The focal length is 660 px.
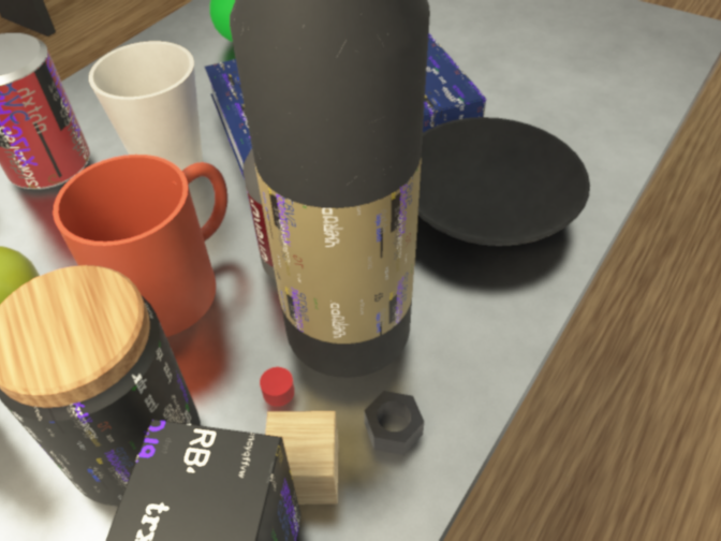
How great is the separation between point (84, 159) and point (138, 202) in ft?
0.476

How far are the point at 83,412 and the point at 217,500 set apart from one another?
7.6 cm

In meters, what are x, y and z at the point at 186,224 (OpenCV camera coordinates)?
(-0.111, -0.029, 0.415)

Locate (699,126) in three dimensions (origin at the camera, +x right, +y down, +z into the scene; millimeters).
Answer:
(795, -339, 1565)

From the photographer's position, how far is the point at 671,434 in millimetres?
1057

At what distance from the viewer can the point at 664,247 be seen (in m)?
1.317

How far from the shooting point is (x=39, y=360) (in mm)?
296

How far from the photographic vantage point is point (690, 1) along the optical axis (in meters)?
1.944

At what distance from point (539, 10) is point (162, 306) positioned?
0.552m

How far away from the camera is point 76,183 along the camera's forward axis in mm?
426

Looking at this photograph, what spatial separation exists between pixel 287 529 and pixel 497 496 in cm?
73.3

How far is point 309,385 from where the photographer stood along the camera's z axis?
43.2cm

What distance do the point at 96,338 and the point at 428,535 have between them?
0.209m

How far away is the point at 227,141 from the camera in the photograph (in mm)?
602

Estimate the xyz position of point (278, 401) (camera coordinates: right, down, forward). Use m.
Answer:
(-0.053, 0.084, 0.418)

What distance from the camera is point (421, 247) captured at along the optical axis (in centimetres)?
51.0

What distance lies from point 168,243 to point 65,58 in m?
1.699

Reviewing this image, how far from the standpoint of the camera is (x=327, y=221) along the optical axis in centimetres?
32.5
